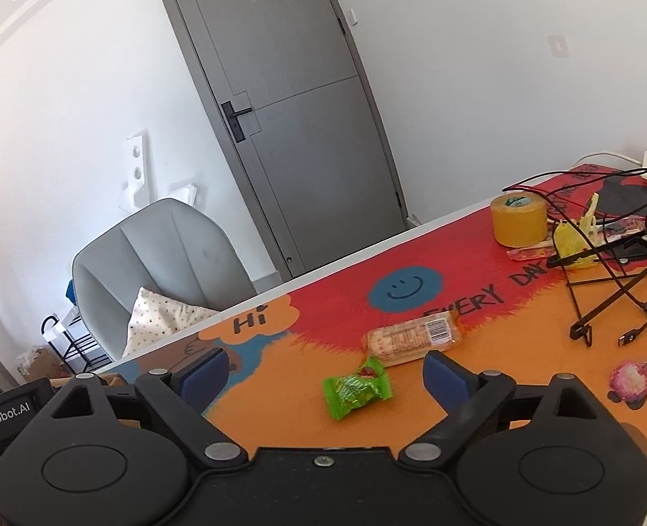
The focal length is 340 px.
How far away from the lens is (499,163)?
3.123ft

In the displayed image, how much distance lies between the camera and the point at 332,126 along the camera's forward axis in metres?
1.773

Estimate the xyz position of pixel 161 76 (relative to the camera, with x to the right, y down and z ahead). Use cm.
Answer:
(-85.0, -99.2, 146.3)

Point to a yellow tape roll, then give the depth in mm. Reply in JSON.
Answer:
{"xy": [519, 220], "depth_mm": 377}

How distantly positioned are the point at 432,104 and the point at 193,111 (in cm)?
118.9

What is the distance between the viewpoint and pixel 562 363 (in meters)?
0.233

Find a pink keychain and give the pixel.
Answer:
(628, 379)

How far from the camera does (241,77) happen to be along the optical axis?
1565 millimetres

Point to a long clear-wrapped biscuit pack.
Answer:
(415, 338)

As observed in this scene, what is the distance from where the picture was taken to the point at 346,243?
6.776ft

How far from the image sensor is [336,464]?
0.054 metres

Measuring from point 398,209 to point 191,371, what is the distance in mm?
2032

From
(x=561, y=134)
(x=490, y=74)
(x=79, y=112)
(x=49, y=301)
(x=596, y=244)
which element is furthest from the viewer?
(x=49, y=301)

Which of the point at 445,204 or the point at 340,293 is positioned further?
the point at 445,204

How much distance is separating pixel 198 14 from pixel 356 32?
84.1cm

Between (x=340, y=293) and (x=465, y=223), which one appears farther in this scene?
(x=465, y=223)

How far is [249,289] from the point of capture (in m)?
0.952

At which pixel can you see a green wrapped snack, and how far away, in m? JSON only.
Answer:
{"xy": [357, 385], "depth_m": 0.274}

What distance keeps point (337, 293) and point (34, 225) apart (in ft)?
7.119

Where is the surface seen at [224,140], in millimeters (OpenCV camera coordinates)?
(-524, -652, 1675)

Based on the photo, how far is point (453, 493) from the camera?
0.044m
